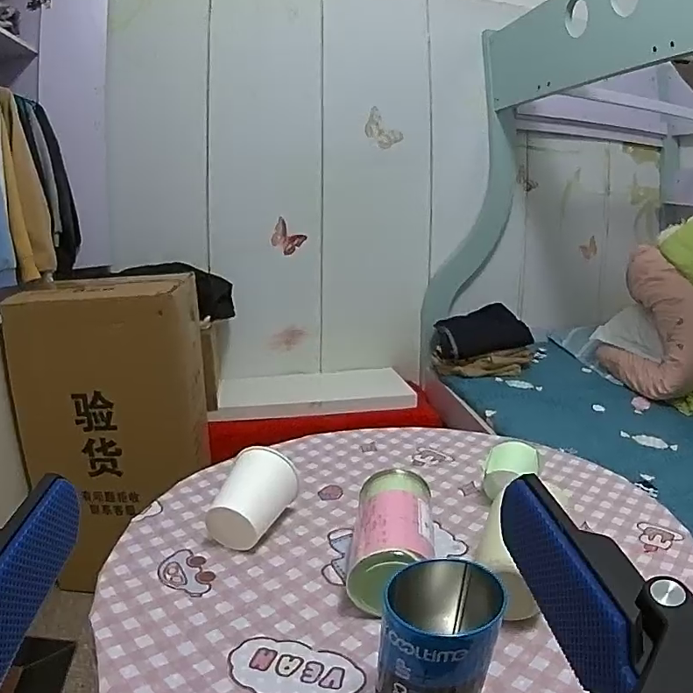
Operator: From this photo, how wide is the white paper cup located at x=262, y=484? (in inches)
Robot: 2 in
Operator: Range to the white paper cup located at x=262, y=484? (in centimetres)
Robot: 48 cm
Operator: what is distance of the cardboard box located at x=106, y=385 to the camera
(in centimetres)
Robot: 116 cm
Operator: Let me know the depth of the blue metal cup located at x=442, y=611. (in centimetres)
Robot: 24 cm
